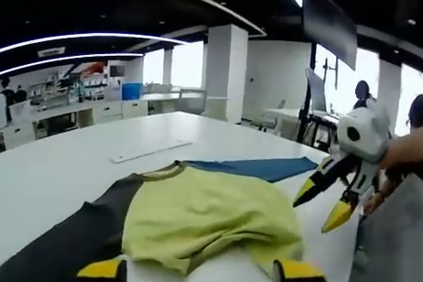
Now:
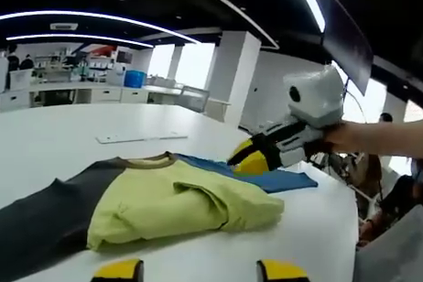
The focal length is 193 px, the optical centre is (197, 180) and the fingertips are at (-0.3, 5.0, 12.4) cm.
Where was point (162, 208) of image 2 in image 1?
[182, 213]
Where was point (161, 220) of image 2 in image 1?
[184, 226]
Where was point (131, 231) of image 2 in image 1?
[158, 237]
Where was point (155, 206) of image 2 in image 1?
[175, 213]
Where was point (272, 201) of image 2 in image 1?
[279, 193]
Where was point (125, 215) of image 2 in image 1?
[152, 225]
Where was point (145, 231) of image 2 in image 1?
[171, 238]
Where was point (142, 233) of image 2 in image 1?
[168, 238]
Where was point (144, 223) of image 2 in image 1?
[168, 230]
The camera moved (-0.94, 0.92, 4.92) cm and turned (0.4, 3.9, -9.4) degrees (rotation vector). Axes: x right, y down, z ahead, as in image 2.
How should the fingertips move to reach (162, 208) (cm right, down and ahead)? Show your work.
Match in image 1: (182, 213)
Lens distortion: small
Corrected for the turn = (182, 213) rotated by (-0.4, -3.9, 9.4) degrees = (163, 211)
Shift in y = 211 - 208 = 3 px, too small to triangulate
Depth ≈ 22.0 cm
Right of the camera ≈ -4.1 cm
Down from the camera ≈ 3.3 cm
Offset = (right, down, depth) - fingertips = (-4.1, 3.3, 22.0) - (-0.3, 5.0, 12.4) = (-3.8, -1.7, 9.6) cm
Between the fingers? no
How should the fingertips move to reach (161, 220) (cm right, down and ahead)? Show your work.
Match in image 1: (184, 226)
Lens distortion: small
Corrected for the turn = (184, 226) rotated by (-0.4, -3.9, 9.4) degrees = (163, 224)
Shift in y = 224 - 220 = 4 px, too small to triangulate
Depth ≈ 21.2 cm
Right of the camera ≈ -4.1 cm
Down from the camera ≈ 4.5 cm
Offset = (right, down, depth) - fingertips = (-4.1, 4.5, 21.2) - (-0.3, 5.0, 12.4) = (-3.8, -0.5, 8.8) cm
Between the fingers? no
